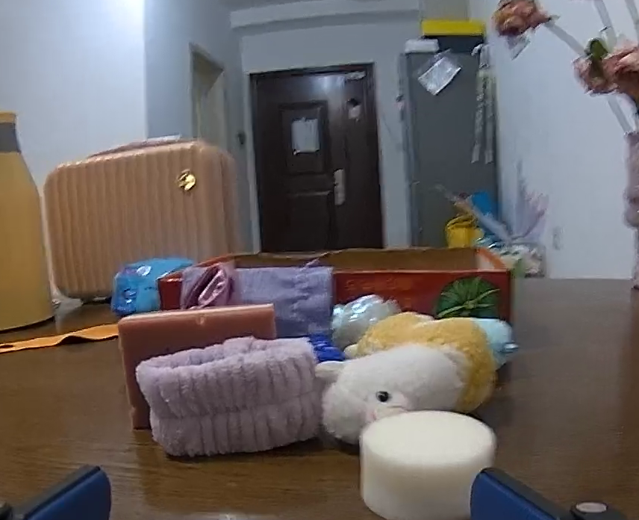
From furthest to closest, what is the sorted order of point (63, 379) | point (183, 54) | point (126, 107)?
point (183, 54) → point (126, 107) → point (63, 379)

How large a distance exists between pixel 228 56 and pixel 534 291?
14.352 ft

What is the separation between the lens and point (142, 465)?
27.5cm

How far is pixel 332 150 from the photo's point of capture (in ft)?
16.267

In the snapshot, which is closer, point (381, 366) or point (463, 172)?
point (381, 366)

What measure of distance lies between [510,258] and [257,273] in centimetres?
189.7

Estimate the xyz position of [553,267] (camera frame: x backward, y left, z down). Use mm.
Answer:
(-2073, -928, 6)

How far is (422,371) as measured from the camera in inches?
11.28

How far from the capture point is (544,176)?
2.152 m

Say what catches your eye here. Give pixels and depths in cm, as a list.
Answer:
- headband (232, 395): 27.8 cm
- tabletop (626, 400): 32.8 cm

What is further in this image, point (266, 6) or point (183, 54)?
point (266, 6)

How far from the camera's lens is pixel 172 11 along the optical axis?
3.335 m

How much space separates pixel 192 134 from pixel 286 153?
1409mm

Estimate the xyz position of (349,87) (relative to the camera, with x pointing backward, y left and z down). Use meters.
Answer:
(-4.874, -0.280, -1.575)

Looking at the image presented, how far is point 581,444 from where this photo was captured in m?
0.269

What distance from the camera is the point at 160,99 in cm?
314.7

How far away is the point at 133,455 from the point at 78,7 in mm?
3383

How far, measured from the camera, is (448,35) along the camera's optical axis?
3.226m
